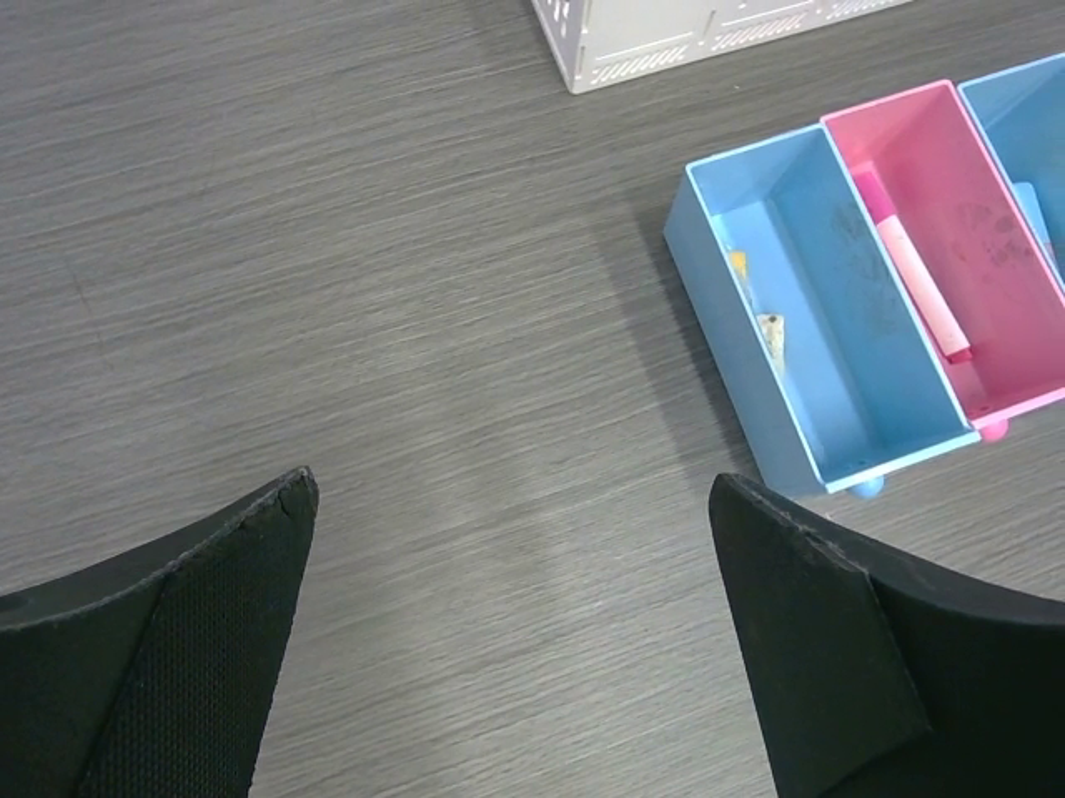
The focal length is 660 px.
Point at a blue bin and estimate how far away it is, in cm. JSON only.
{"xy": [859, 406], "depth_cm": 36.1}
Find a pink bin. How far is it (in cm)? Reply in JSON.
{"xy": [916, 137], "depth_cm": 35.4}
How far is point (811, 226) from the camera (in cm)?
35.4
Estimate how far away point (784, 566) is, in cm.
11.0
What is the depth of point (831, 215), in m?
0.332
